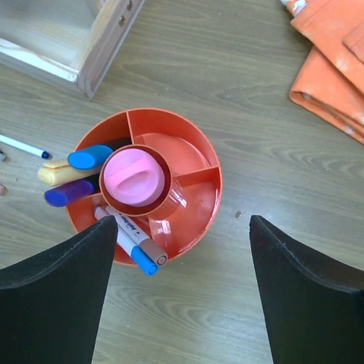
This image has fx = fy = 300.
- lateral gap to the round orange divided plastic cup seen at (195, 198): right by 0.009m
- axial distance tip to the round orange divided plastic cup seen at (195, 198): 0.128m
